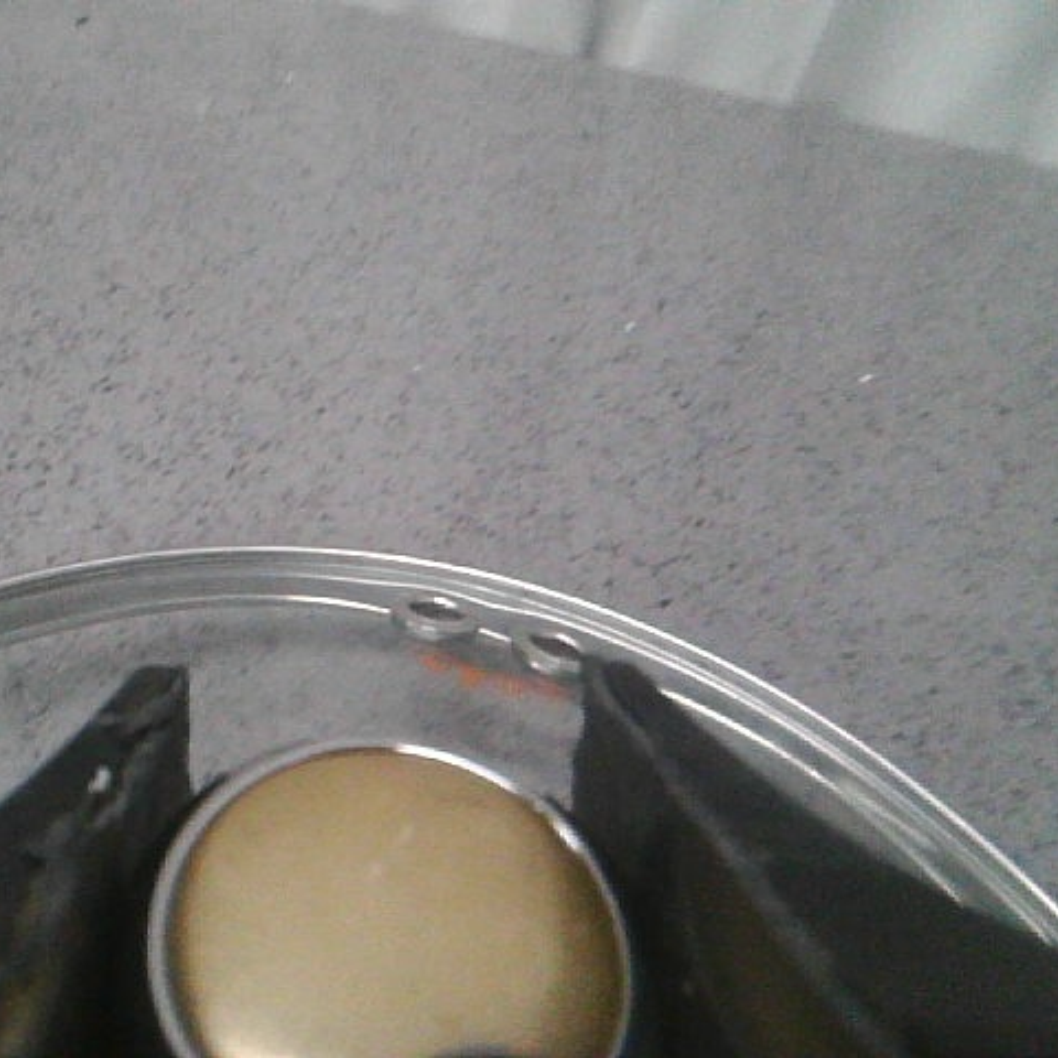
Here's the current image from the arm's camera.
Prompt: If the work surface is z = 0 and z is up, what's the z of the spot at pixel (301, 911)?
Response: 11.7 cm

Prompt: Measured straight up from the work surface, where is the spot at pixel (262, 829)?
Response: 11.6 cm

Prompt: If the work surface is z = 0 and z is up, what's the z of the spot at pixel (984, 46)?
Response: 5.5 cm

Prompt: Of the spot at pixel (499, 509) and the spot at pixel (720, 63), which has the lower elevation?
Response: the spot at pixel (499, 509)

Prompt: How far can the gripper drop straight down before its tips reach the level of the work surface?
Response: 9.4 cm

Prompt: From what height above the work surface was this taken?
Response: 19.6 cm

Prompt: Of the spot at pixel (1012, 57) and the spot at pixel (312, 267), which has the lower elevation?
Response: the spot at pixel (312, 267)

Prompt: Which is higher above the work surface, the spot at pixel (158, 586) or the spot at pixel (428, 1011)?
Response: the spot at pixel (428, 1011)

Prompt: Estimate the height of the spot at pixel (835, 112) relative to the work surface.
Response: 1.7 cm

